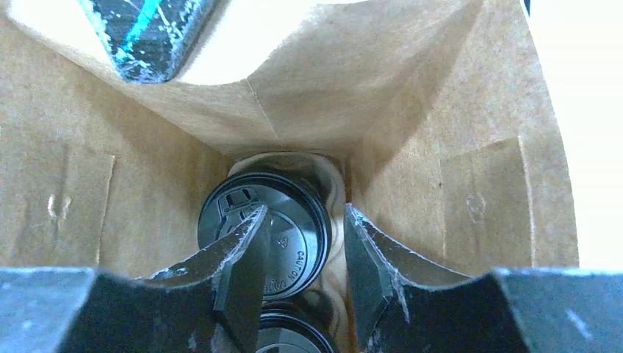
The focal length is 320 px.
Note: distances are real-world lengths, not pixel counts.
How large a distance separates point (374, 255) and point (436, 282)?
2.0 cm

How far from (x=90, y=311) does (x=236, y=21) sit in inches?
2.54

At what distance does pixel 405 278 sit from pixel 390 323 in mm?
13

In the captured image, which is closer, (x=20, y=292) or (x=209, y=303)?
(x=20, y=292)

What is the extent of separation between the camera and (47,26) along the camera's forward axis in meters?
0.077

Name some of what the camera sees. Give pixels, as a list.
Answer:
- paper bag (441, 146)
- pale carrier (334, 193)

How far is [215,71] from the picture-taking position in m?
0.083

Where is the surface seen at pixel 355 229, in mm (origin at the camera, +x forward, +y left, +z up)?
(112, -16, -18)

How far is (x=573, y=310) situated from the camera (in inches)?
1.22

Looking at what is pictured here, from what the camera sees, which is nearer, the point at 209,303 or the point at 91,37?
the point at 209,303

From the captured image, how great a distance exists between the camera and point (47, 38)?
8.0 cm

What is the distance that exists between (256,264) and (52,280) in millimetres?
68

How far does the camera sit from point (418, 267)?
7.9cm

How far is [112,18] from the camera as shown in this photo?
2.56 inches

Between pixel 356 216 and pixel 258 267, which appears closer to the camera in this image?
pixel 258 267

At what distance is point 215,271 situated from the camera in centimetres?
7.6

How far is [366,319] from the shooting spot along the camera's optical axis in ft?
0.277

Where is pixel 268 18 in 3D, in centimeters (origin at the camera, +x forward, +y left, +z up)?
(7.3, 1.0, 3.7)
